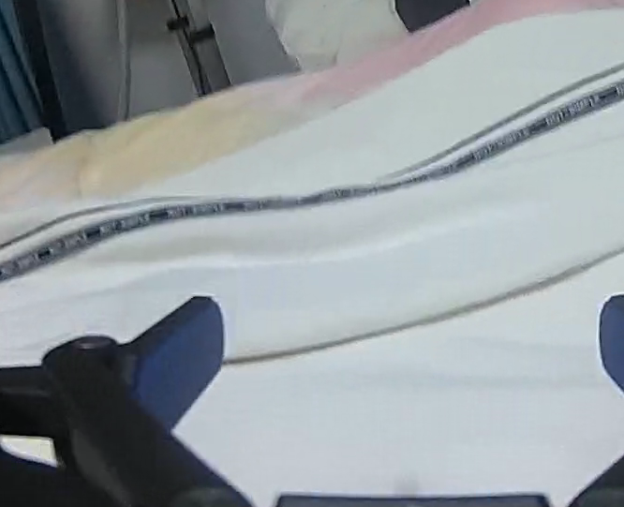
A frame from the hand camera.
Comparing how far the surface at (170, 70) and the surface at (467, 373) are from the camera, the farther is the surface at (170, 70).
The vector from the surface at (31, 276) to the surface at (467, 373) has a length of 31.9 centimetres.
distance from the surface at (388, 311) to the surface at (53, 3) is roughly 148.2 centimetres
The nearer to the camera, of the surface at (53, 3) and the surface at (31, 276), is the surface at (31, 276).
